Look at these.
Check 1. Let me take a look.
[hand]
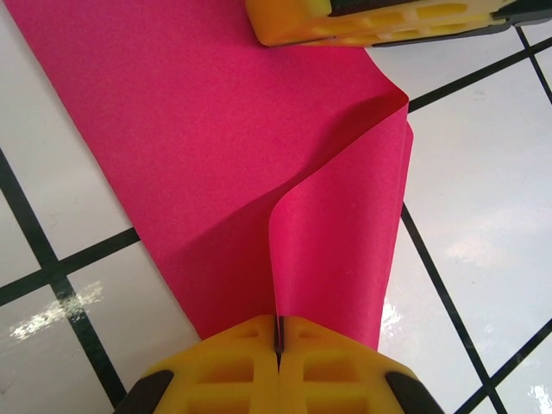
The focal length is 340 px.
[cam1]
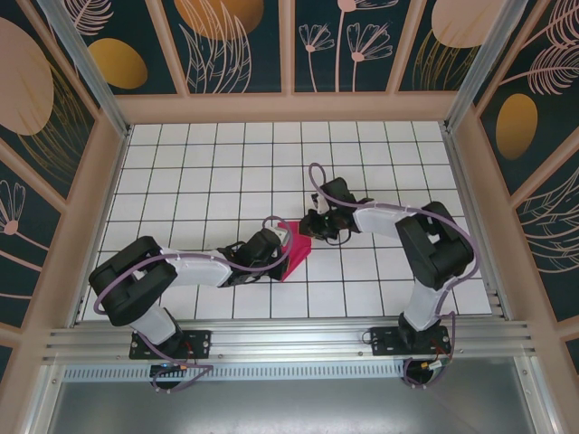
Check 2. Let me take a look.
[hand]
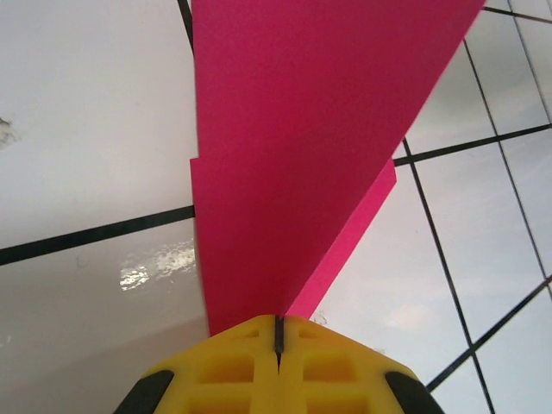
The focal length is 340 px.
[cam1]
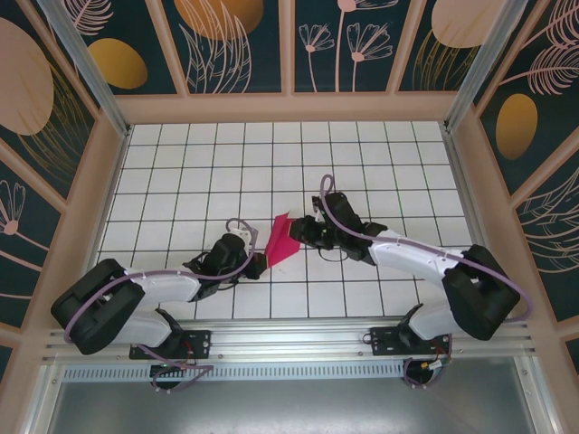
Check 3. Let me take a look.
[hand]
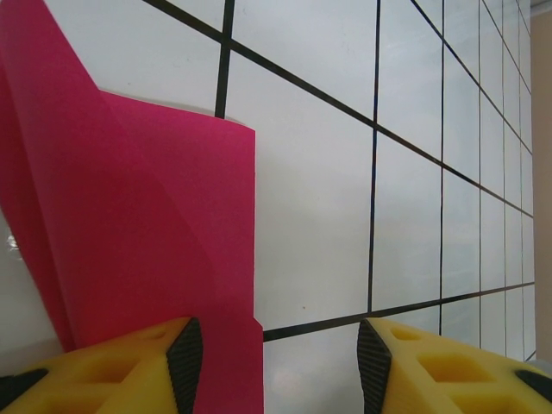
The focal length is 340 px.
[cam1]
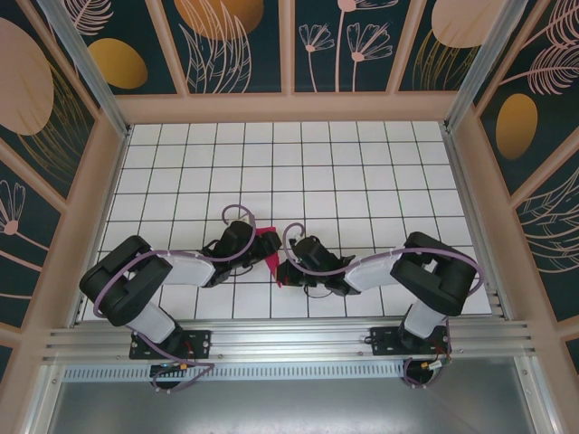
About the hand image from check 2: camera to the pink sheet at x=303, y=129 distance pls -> 109 millimeters
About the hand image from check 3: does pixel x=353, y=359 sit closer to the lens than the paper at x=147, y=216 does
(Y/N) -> N
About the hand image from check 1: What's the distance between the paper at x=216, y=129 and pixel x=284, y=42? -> 32 millimeters
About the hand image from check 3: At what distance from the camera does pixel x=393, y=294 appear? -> 193 millimeters
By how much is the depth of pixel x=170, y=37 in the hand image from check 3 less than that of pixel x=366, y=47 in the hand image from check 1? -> 21 millimeters
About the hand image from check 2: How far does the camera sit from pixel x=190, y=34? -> 123 millimeters
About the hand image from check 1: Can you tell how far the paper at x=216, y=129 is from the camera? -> 99 millimeters
